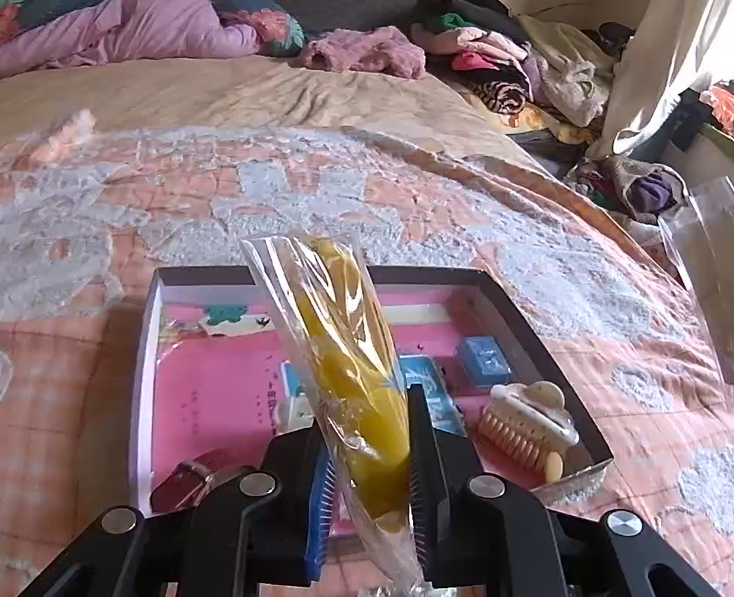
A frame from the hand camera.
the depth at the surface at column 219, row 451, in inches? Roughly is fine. 10 inches
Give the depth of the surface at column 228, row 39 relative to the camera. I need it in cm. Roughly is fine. 119 centimeters
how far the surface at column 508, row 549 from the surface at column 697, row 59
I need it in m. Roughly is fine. 1.99 meters
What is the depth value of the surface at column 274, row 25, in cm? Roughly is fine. 125 centimeters
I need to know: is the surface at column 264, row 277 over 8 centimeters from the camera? yes
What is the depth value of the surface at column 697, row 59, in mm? 1229 millimeters
